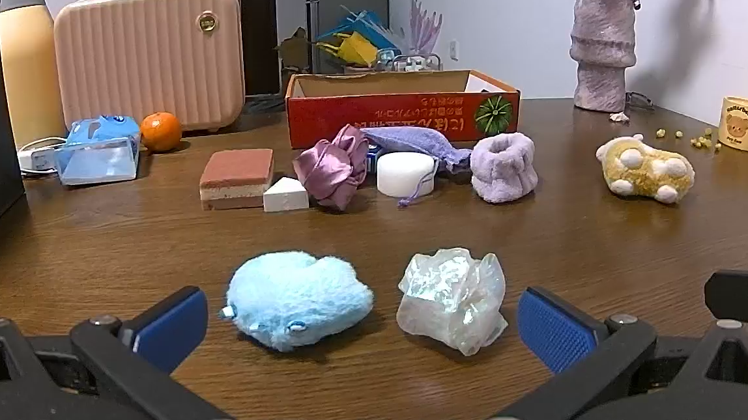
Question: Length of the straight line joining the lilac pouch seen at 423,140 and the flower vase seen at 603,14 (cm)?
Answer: My estimate is 53.3 centimetres.

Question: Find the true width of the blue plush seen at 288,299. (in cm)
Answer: The blue plush seen at 288,299: about 8.6 centimetres.

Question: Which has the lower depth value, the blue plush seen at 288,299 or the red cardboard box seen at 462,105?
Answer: The blue plush, by the look of it.

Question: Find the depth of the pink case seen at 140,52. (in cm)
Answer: Maybe 67.7 centimetres.

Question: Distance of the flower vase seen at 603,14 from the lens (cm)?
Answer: Estimated at 80.2 centimetres.

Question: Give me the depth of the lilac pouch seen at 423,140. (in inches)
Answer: 21.2 inches from the camera.

